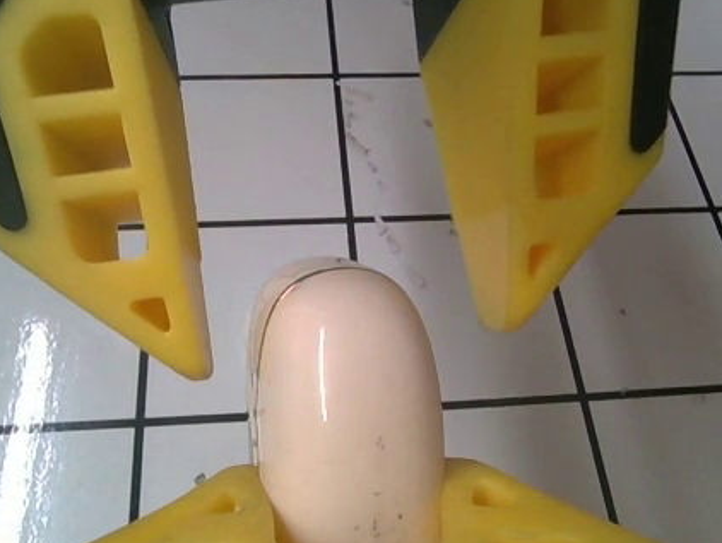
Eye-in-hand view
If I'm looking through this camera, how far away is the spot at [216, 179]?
13.9 inches
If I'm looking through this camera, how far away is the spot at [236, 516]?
3.0 inches
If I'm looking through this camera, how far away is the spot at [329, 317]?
3.2 inches
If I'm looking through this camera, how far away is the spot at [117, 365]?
11.9 inches
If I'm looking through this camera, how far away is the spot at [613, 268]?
13.8 inches
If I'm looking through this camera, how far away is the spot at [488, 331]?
12.9 inches
